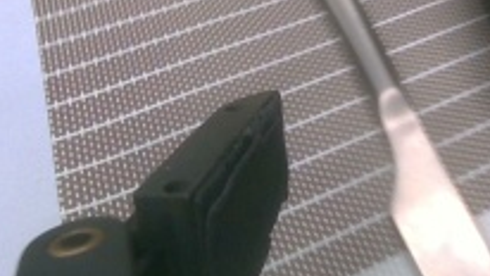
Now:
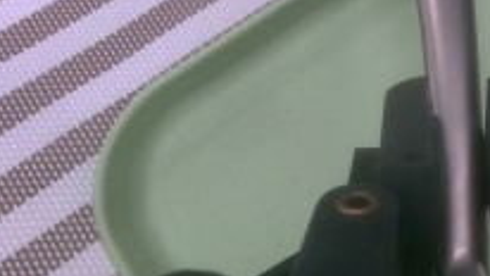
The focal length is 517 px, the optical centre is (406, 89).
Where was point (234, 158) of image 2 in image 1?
out of view
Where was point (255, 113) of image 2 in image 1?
out of view
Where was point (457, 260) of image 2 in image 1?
out of view
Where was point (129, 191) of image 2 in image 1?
out of view
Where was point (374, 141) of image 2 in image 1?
out of view
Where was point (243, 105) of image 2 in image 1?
out of view
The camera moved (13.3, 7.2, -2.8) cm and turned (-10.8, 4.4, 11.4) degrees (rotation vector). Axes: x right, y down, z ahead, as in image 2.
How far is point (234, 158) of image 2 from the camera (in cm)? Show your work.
Match in image 1: out of view, so can't triangulate
Depth by eye ~ 14.9 cm
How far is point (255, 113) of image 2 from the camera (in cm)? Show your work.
Match in image 1: out of view, so can't triangulate
Depth by eye ~ 15.4 cm
